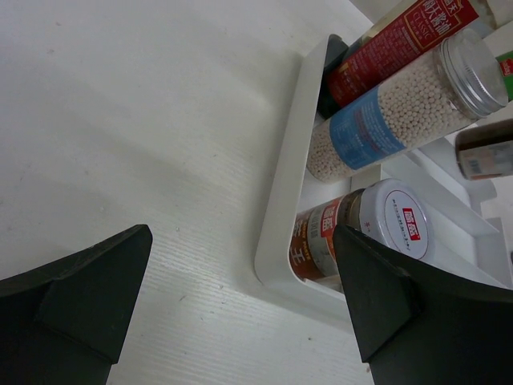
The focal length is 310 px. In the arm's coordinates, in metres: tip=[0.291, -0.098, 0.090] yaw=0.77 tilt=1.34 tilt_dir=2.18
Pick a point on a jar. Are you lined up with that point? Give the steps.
Jar: pixel (453, 86)
Going straight down, the gripper lands at: (178, 260)
Error right in the picture ≈ 0.112 m
Error up in the picture ≈ 0.095 m
Picture right, in the arm's axes = (cos(yaw), sin(yaw)) = (cos(0.77), sin(0.77)) = (0.718, 0.696)
Picture up, in the arm's axes = (-sin(yaw), cos(yaw)) = (-0.696, 0.718)
Move = error right × picture right + error up × picture up = 0.112 × (0.718, 0.696) + 0.095 × (-0.696, 0.718) = (0.014, 0.146) m
Goal = tip + move = (0.291, -0.098) + (0.014, 0.146) = (0.305, 0.048) m
Distance to move = √(0.014² + 0.146²) = 0.147 m
Lined up (within 0.02 m)? 0.147 ≥ 0.02, so no
